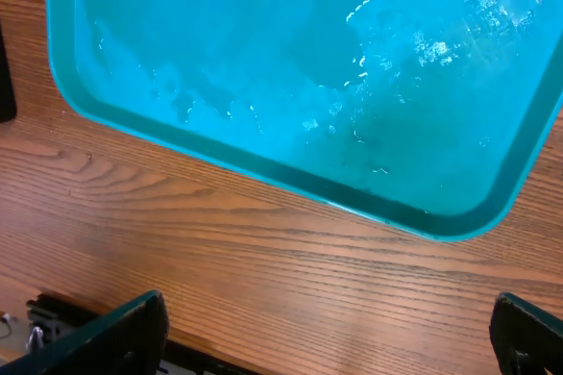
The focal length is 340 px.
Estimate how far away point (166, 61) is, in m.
0.292
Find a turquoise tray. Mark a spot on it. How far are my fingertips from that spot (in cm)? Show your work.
Where the fingertips would meet: pixel (326, 310), depth: about 9.5 cm
Turquoise tray: pixel (377, 103), depth: about 25.6 cm
Forward = object depth - fingertip depth = 25.6 - 9.5 = 16.1 cm
Right of the fingertips: about 3.8 cm
Down from the fingertips: about -9.7 cm
Distance = sqrt(forward^2 + right^2 + down^2) = sqrt(16.1^2 + 3.8^2 + (-9.7)^2) = 19.2 cm
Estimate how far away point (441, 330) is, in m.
0.298
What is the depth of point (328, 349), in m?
0.336
